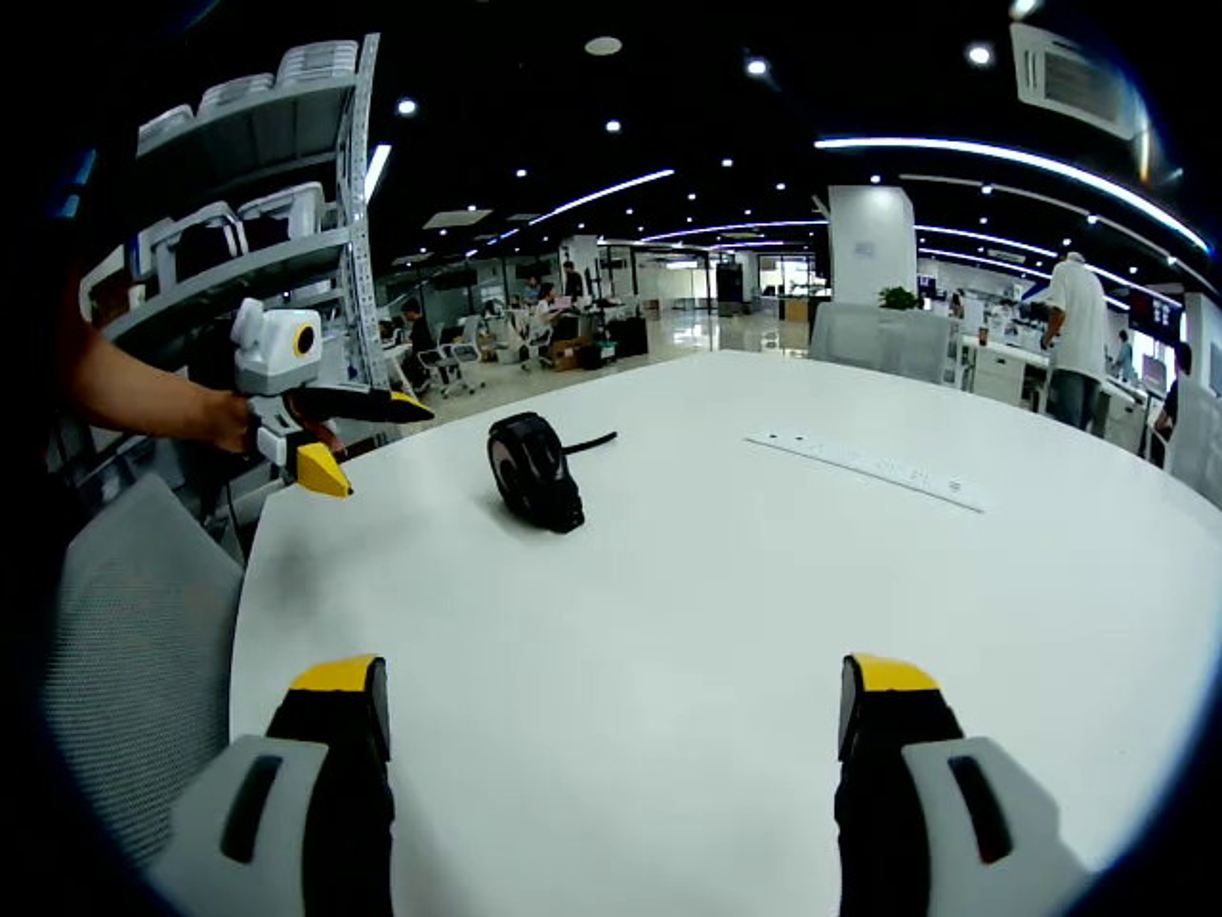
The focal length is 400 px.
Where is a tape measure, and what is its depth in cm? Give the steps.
Location: (531, 469)
Opposite edges: (530, 521), (553, 429)
Size in the image = sqrt((553 - 530)^2 + (521 - 429)^2) = 95 px
Physical size: about 8.0 cm
Depth = focal length * physical size / size in the image = 400 * 8.0 / 95 = 33.7 cm
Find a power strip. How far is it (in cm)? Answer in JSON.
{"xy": [863, 469], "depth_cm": 37.8}
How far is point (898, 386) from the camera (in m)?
0.680
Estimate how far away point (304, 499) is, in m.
0.428
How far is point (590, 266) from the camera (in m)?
5.619
